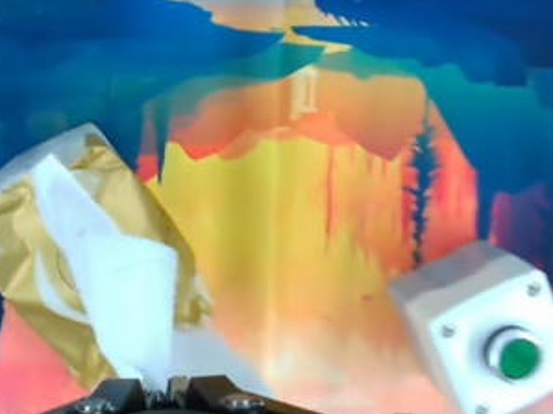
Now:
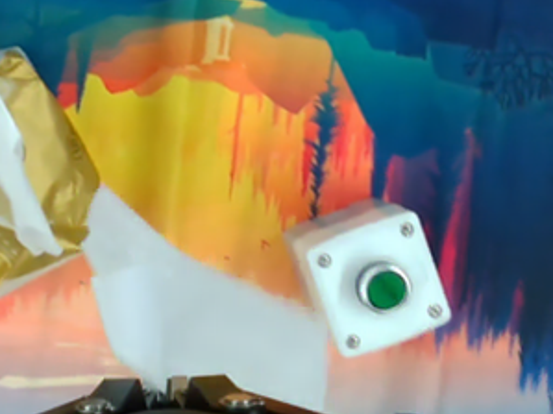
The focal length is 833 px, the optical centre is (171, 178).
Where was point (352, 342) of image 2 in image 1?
[481, 411]
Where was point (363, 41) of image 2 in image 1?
[458, 75]
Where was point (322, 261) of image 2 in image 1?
[446, 331]
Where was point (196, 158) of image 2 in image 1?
[289, 218]
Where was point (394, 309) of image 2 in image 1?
[527, 377]
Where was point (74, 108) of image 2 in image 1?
[156, 180]
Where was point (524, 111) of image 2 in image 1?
out of view
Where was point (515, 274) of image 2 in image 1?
out of view
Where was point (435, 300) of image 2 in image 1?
out of view
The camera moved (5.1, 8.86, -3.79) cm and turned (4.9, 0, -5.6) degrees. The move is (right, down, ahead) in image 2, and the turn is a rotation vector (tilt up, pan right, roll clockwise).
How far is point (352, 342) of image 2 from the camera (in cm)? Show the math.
Match in image 1: (481, 411)
Lens distortion: small
Corrected for the turn = (481, 411) rotated by (-4.9, 0, 5.6) degrees = (462, 520)
Parallax in y = 520 − 342 = 178 px
Pixels from centre = 520 − 178 = 342 px
Depth = (focal length × move down − pixels from centre × move ahead) ÷ parallax = (833 × 8.86 − 342 × (-3.79)) ÷ 178 = (7380.38 − (-1296.18)) ÷ 178 = 8676.56 ÷ 178 = 48.7 cm
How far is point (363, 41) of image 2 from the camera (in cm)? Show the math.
Match in image 1: (458, 75)
Lens distortion: small
Corrected for the turn = (458, 75) rotated by (-4.9, 0, 5.6) degrees = (462, 175)
Parallax in y = 175 − 41 = 134 px
Pixels from centre = 175 − 178 = -3 px
Depth = (focal length × move down − pixels from centre × move ahead) ÷ parallax = (833 × 8.86 − (-3) × (-3.79)) ÷ 134 = (7380.38 − 11.37) ÷ 134 = 7369.01 ÷ 134 = 55.0 cm
